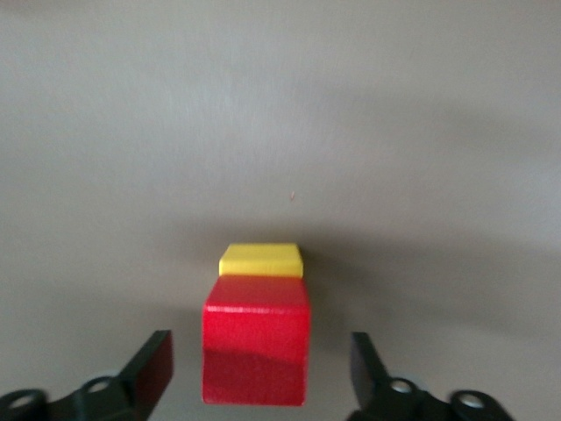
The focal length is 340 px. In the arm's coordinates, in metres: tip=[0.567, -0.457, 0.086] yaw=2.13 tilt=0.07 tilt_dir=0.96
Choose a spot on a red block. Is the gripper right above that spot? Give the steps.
Red block: at (256, 316)
Spot straight below the gripper: (261, 342)
Gap right in the picture ~ -0.001 m
Gap up in the picture ~ 0.019 m
Picture right, in the arm's axes = (cos(yaw), sin(yaw)) = (cos(2.13), sin(2.13)) = (-0.531, 0.848)
Picture up, in the arm's axes = (-sin(yaw), cos(yaw)) = (-0.848, -0.531)
Move = gap right * picture right + gap up * picture up = -0.001 * (-0.531, 0.848) + 0.019 * (-0.848, -0.531) = (-0.016, -0.011) m
New position = tip + move = (0.567, -0.457) + (-0.016, -0.011) = (0.551, -0.468) m
Length of the move = sqrt((-0.016)**2 + (-0.011)**2) = 0.019 m
Lined up (within 0.02 m)? 0.019 < 0.02, so yes
